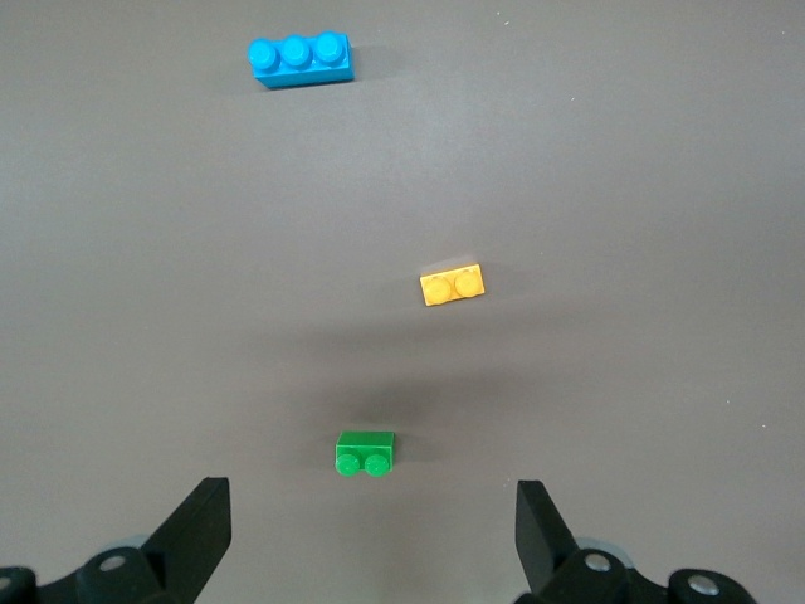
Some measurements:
Question: With scissors working up from the picture's bottom, which of the yellow block at (462, 282) or the green two-stud brick at (367, 452) do they reach first?
[A] the yellow block
[B] the green two-stud brick
Answer: B

Question: If the yellow block at (462, 282) drifted to the right in the image, would it gain clearance from the blue three-stud brick at (292, 62)?
[A] yes
[B] no
Answer: A

